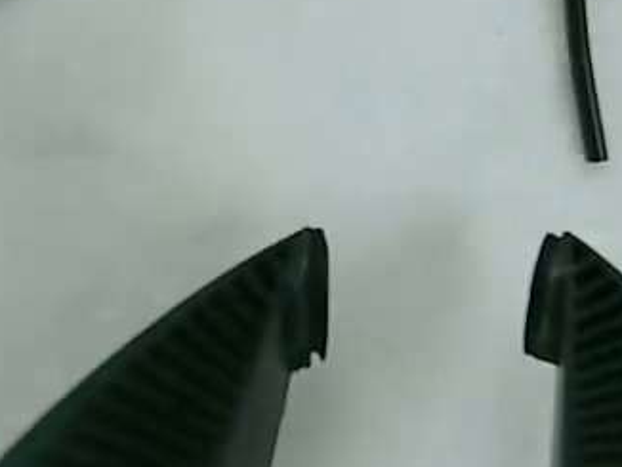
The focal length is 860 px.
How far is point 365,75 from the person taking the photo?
15.7 cm

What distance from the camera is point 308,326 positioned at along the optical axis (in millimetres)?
127

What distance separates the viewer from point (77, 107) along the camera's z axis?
6.89 inches

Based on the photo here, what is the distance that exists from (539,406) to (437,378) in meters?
0.02

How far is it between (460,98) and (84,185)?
0.08 m

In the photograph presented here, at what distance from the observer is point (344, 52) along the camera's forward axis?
15.7 centimetres

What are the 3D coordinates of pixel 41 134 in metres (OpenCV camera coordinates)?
(-0.054, -0.020, 0.178)

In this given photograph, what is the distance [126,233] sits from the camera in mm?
174

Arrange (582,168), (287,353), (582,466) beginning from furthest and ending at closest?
(582,168)
(287,353)
(582,466)

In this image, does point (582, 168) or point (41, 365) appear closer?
point (582, 168)

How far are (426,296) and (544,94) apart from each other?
0.139ft

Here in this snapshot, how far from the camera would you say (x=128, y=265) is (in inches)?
6.89

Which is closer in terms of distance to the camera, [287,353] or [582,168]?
[287,353]

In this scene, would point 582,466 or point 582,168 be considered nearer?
point 582,466

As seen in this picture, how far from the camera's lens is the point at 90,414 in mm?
98

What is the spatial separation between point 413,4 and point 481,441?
0.08m

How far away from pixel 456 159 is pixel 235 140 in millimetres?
43

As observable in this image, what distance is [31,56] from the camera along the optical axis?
0.581ft

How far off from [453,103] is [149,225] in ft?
0.21

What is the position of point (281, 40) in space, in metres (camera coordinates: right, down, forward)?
(-0.006, -0.036, 0.161)

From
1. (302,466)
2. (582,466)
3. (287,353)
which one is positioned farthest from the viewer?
(302,466)

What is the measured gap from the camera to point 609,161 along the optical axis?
5.71 inches

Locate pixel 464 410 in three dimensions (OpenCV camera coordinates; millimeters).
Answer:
(28, 32, 157)
